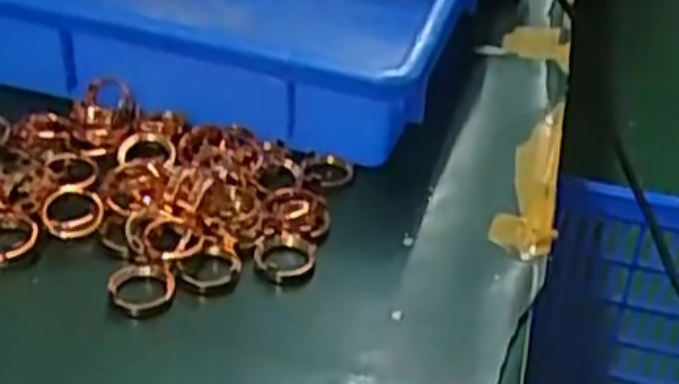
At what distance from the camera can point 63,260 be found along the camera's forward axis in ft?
1.455

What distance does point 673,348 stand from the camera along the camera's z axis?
3.860ft

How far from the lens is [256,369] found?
40.2 cm

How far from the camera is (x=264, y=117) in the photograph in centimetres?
50.3

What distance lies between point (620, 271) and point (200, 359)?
815mm

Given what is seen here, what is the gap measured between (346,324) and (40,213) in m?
0.147

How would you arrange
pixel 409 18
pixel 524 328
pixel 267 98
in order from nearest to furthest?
pixel 524 328
pixel 267 98
pixel 409 18

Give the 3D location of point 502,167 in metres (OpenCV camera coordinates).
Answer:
(0.086, -0.013, 0.522)

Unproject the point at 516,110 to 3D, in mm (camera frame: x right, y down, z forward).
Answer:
(103, -47, 572)

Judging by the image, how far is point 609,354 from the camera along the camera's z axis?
3.923 ft

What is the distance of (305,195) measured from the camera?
0.475 meters

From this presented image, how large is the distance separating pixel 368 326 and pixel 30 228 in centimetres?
15.4

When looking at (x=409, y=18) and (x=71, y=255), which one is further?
(x=409, y=18)

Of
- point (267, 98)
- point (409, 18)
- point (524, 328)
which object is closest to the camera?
point (524, 328)

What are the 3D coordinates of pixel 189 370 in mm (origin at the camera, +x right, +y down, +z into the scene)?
(-59, 70, 396)

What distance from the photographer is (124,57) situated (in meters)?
0.503

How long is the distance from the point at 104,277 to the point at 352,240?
4.42 inches

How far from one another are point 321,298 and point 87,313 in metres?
0.097

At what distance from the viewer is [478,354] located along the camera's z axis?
0.409m

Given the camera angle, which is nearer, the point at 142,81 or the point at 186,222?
the point at 186,222

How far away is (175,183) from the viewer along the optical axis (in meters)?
0.459

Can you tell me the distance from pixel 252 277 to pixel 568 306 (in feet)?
2.586

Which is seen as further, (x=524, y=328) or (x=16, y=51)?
(x=16, y=51)
